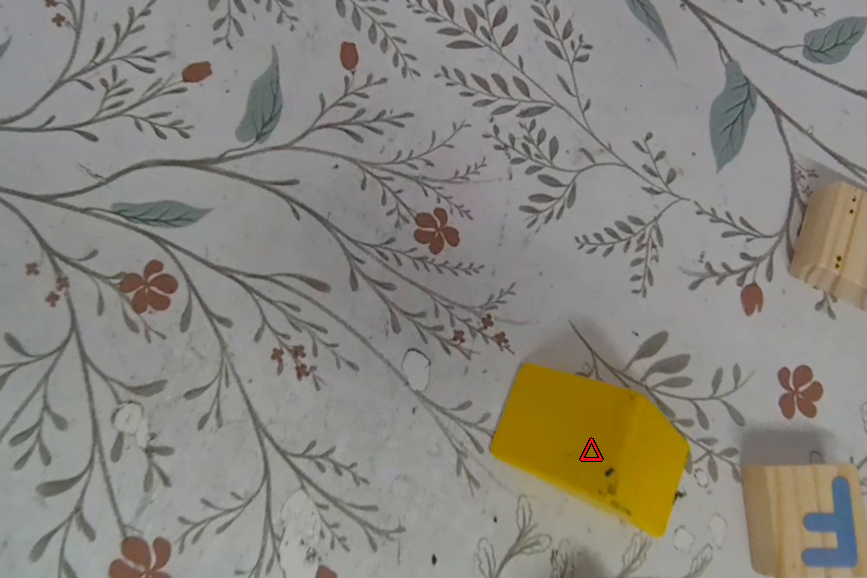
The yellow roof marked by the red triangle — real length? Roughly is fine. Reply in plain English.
I'd guess 2 in.
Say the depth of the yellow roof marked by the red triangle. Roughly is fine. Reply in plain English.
Approximately 8 in.
